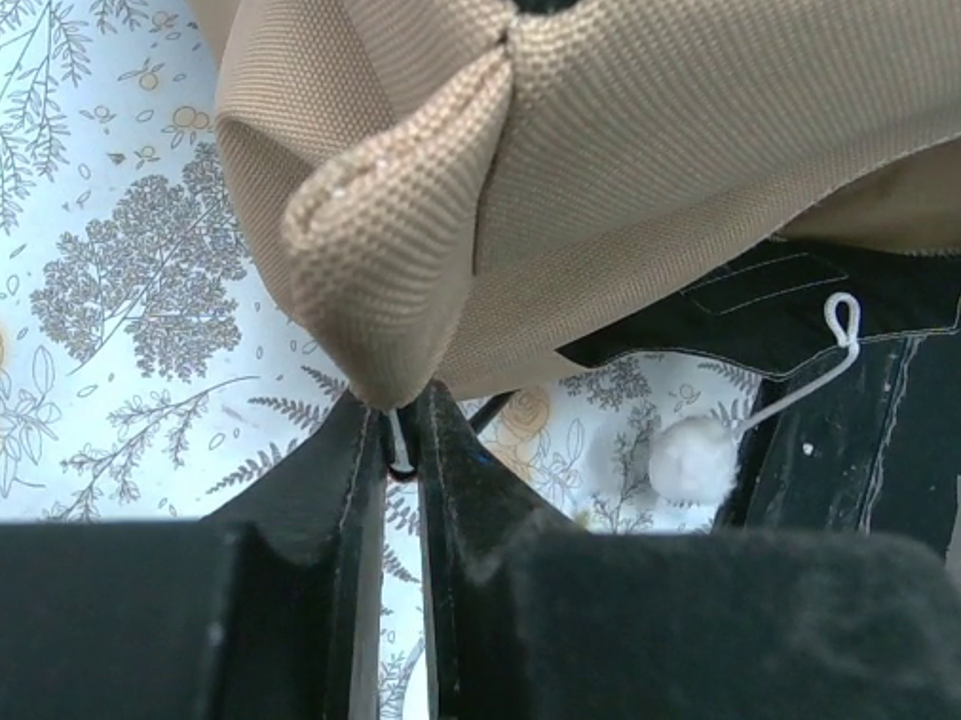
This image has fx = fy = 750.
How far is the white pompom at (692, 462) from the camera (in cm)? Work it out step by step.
Actual size: about 4.2 cm
Opposite edges: (692, 418), (692, 502)
Size in pixels = 502 - 418 = 84 px
Distance from the camera = focal length * actual size / size in pixels = 750 * 4.2 / 84 = 37.5 cm
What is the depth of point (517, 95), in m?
0.074
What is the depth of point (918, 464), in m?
0.406
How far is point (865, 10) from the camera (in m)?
0.081
